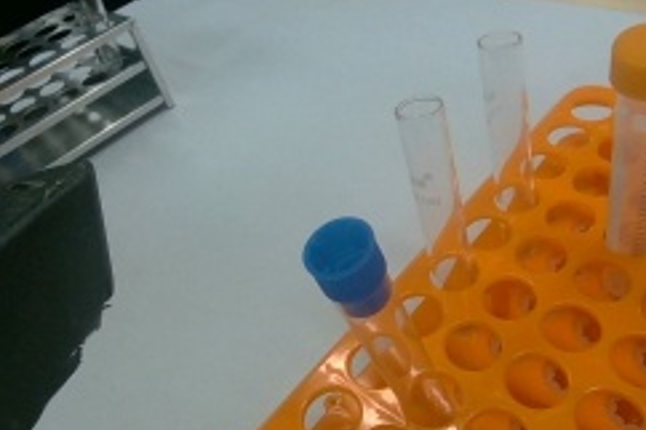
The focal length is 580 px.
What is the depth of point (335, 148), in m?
0.365
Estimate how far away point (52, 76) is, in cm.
38.7
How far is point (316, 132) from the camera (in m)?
0.383
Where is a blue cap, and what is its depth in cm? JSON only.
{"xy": [343, 257], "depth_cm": 12.2}
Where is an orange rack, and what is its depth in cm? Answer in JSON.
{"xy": [617, 415], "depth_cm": 16.7}
